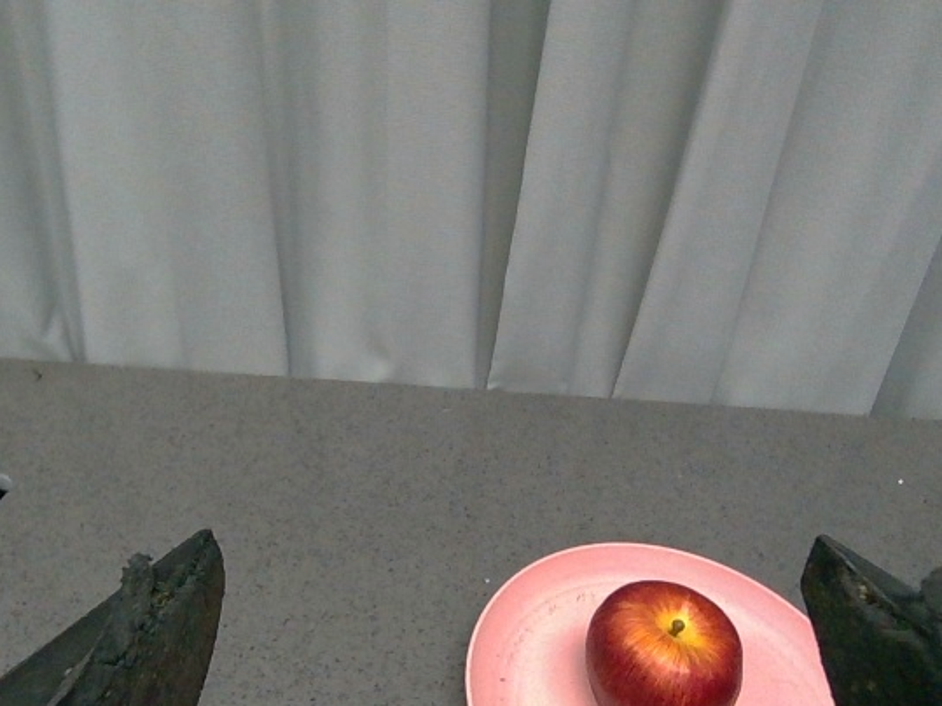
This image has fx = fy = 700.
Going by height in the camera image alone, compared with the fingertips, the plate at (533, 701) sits lower.
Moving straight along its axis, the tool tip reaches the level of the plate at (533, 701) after 7.3 inches.
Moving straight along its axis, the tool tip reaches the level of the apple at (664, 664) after 6.3 inches.
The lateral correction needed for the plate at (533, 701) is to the right.
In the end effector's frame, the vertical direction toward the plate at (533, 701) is down.
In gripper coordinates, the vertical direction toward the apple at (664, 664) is down.
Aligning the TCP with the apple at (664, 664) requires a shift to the right.
